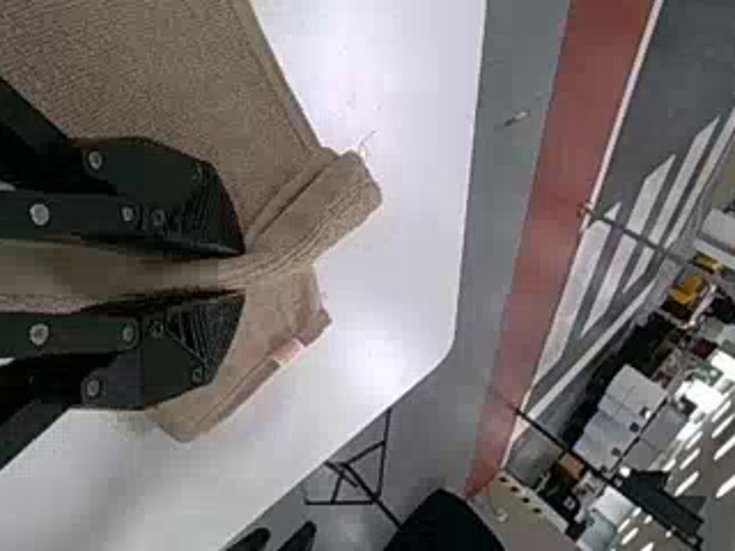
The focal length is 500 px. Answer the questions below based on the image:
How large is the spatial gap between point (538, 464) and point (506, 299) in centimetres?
587.1

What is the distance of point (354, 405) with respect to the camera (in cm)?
66.0

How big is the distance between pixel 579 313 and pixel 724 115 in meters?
2.452

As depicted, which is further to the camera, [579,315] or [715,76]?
[579,315]

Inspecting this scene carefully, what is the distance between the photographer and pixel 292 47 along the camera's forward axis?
32.6 centimetres

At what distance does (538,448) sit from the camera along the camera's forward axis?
23.889 ft

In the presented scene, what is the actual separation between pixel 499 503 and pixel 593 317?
2721 millimetres

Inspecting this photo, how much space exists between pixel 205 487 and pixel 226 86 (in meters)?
0.421

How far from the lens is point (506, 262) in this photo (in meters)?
2.950

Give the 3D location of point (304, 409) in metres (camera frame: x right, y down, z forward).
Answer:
(-0.071, 0.155, 0.583)

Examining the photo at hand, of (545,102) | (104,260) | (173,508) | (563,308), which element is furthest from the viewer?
(563,308)

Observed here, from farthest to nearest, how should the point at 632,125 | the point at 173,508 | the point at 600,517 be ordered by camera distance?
the point at 600,517
the point at 632,125
the point at 173,508

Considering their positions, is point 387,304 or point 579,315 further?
point 579,315

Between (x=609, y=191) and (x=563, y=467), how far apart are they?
7.158 metres

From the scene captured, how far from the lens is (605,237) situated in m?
4.056

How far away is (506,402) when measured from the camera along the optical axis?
4.858 metres

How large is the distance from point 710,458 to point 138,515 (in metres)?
10.843

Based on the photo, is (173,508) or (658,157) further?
(658,157)

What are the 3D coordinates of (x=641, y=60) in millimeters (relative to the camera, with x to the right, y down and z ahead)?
(1578, -1238, 2709)

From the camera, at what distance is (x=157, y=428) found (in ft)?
1.469

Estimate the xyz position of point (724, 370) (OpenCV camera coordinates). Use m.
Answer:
(7.592, 2.034, 9.884)

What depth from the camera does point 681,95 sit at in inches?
137.00

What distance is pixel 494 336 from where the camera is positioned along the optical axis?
3.521 m
